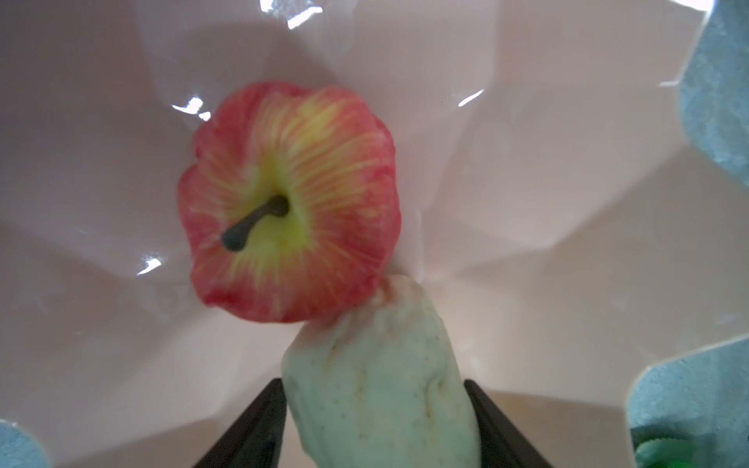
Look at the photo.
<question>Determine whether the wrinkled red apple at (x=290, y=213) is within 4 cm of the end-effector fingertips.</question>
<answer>Nope.</answer>
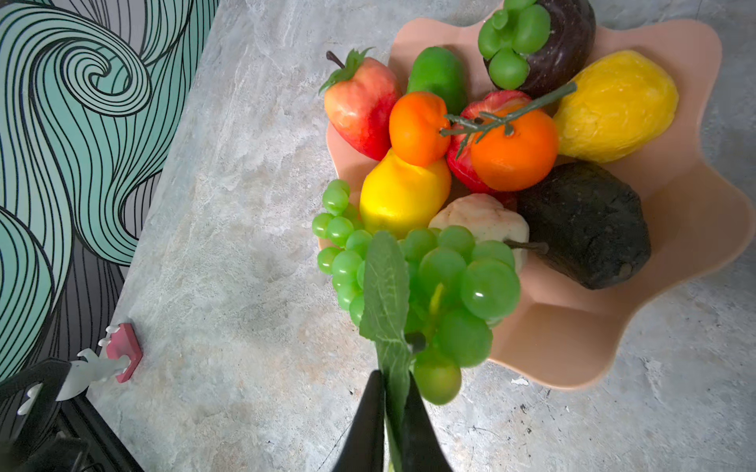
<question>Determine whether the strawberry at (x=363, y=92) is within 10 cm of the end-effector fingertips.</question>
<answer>Nope.</answer>
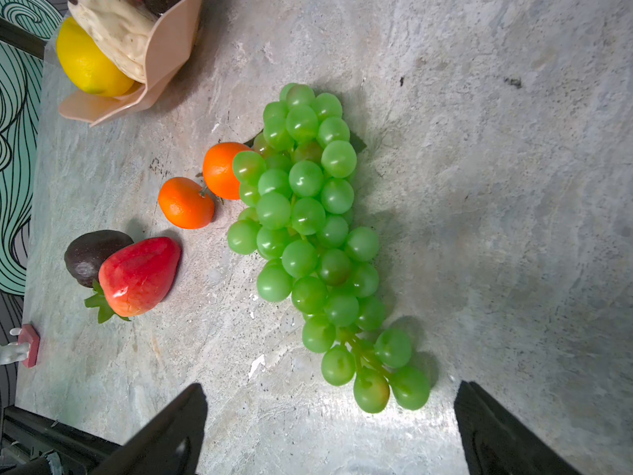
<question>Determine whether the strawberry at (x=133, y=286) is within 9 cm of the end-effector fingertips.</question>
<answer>Nope.</answer>
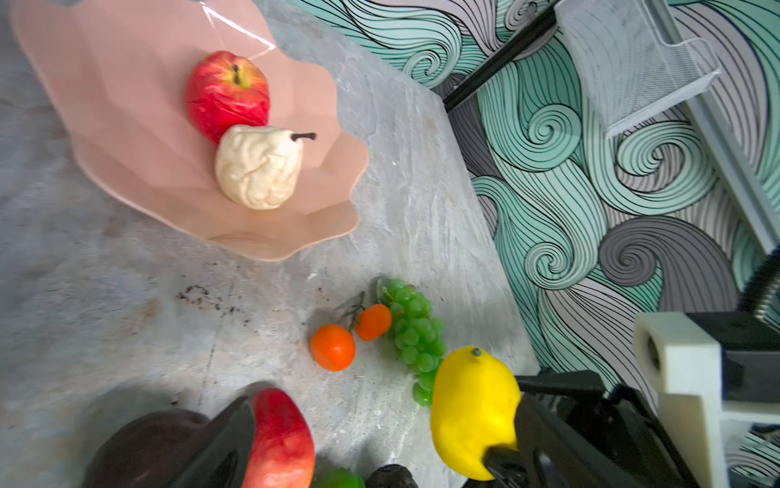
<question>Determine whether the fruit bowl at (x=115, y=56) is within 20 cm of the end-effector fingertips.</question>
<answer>Nope.</answer>
